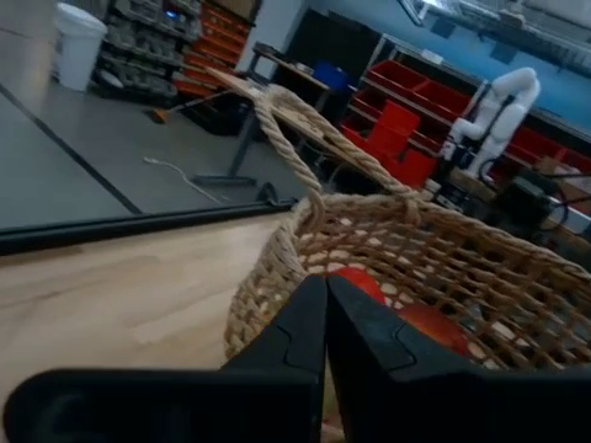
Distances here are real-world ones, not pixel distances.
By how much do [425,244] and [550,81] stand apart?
524.2 centimetres

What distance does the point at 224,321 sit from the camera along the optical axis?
45.8cm

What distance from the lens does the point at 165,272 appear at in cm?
48.3

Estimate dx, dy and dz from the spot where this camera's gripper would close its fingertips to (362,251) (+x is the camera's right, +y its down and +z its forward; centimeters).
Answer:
(5.9, 1.1, 29.9)

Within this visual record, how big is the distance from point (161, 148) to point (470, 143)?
2619mm

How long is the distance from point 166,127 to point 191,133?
0.979 ft

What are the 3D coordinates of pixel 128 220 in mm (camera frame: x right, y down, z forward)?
(-215, -1, 511)

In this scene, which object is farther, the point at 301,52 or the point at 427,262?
the point at 301,52

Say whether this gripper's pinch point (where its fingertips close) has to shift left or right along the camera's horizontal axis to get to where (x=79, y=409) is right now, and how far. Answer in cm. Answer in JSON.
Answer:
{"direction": "left", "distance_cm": 2.9}

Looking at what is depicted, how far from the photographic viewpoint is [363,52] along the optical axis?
5400 millimetres

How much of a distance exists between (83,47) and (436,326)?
429.3 cm

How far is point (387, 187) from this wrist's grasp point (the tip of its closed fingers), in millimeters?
275

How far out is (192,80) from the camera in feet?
15.730

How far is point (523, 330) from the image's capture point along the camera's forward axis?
1.226 ft

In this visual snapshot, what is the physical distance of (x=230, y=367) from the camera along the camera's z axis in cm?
5.9

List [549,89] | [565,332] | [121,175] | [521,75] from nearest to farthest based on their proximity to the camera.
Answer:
[565,332] < [521,75] < [121,175] < [549,89]

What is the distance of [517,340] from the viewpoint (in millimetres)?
380

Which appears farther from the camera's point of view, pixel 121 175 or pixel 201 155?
pixel 201 155

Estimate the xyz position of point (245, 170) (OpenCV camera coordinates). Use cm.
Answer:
(-52.3, -53.1, 417.0)

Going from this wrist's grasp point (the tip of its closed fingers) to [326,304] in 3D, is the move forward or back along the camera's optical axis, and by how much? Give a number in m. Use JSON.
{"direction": "back", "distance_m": 0.024}

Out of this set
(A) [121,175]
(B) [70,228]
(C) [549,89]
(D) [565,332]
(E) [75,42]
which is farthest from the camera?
(C) [549,89]

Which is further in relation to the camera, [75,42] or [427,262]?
[75,42]

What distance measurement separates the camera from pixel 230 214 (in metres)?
0.696

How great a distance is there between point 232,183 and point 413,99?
287.5 centimetres

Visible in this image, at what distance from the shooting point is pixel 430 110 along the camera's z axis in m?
5.184

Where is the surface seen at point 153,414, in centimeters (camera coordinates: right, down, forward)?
(-1.3, 1.7, 3.5)

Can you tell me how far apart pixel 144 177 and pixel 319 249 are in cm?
288.2
